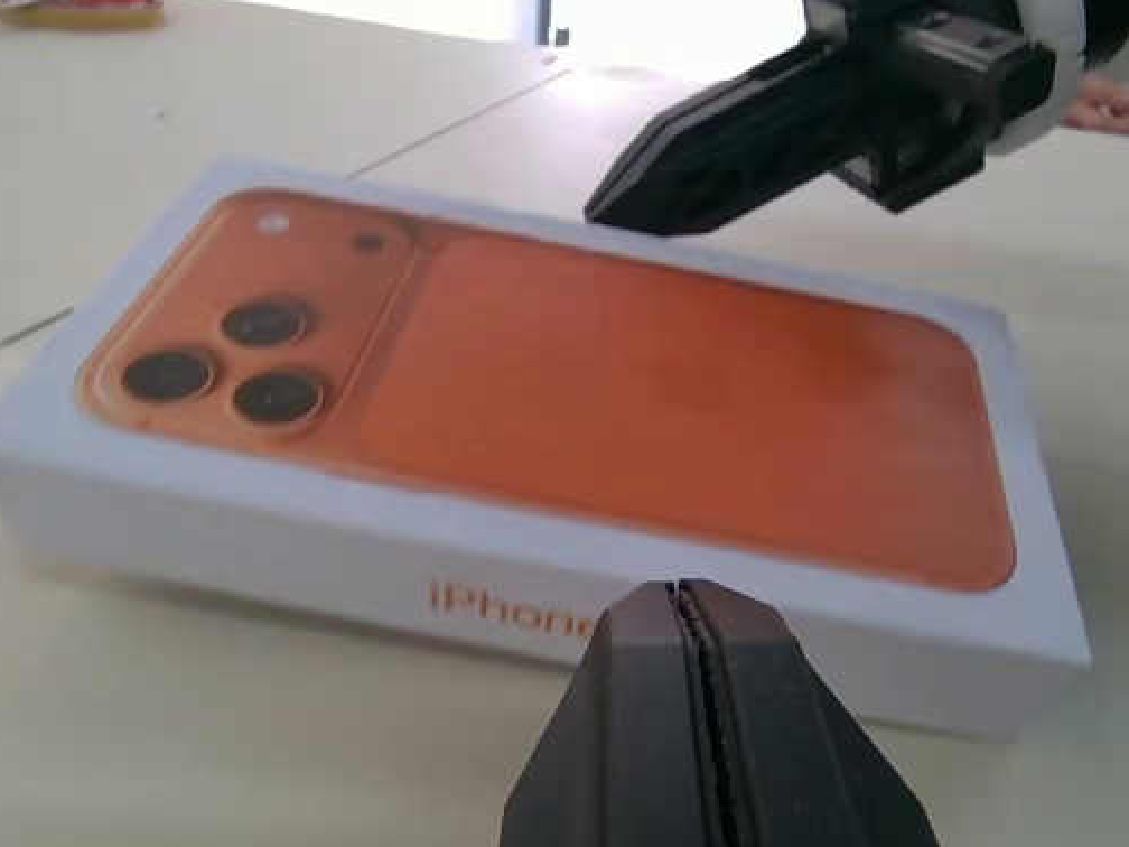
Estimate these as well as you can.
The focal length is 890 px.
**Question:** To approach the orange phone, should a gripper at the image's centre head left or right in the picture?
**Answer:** Left

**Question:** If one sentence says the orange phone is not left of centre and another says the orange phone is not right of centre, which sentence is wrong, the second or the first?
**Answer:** The first

